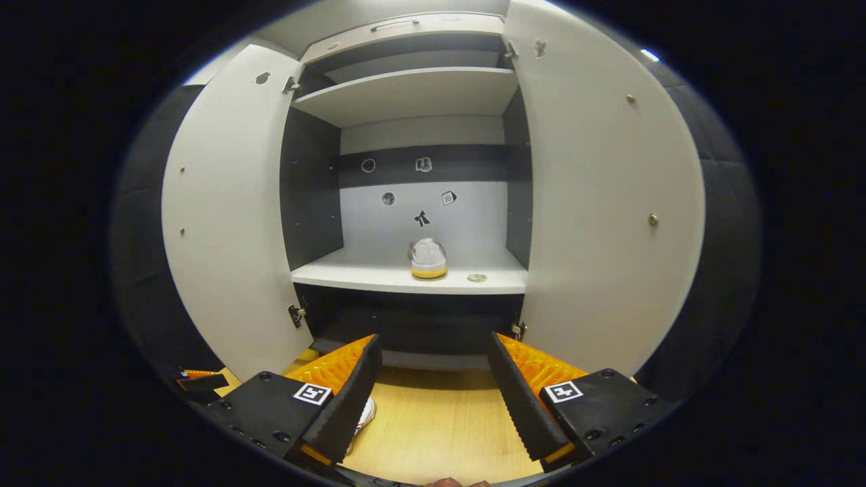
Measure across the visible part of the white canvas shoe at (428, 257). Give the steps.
True size ≈ 5.7 cm
Opposite edges: (411, 260), (445, 255)
Size in pixels = √((445 - 411)² + (260 - 255)²) = 34 px
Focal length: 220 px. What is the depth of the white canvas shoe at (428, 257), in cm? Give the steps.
Depth = focal length · true size / size in pixels = 220 · 5.7 / 34 = 36.9 cm
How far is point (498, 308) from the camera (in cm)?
57.3
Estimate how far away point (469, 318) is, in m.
0.530
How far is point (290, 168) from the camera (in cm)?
35.6
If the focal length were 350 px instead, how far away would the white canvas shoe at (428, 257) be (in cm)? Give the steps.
Depth = focal length · true size / size in pixels = 350 · 5.7 / 34 = 58.7 cm
